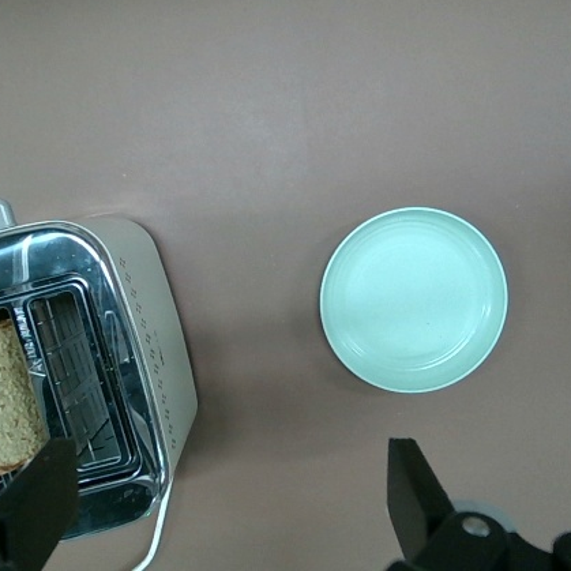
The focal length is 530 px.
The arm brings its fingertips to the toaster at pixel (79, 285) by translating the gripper 0.131 metres to the left, 0.015 metres up and 0.234 metres forward.
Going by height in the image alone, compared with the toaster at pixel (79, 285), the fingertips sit lower.
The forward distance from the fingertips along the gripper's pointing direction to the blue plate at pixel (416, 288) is 0.408 metres.
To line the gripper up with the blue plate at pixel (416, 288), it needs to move 0.171 metres to the right.
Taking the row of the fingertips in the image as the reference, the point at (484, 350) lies above it.
